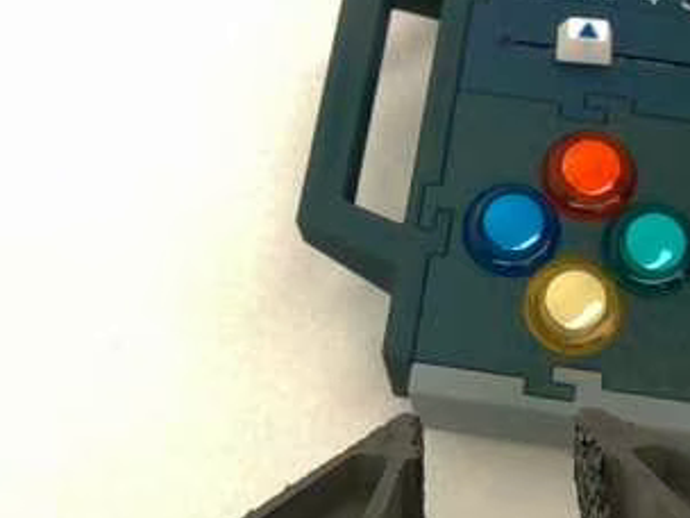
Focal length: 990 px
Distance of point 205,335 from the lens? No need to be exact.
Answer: About 0.42 m
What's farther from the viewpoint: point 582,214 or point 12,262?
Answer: Point 12,262
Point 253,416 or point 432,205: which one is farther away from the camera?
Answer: Point 253,416
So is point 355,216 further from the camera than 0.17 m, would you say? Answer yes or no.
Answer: Yes
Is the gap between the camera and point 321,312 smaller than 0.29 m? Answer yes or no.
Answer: No
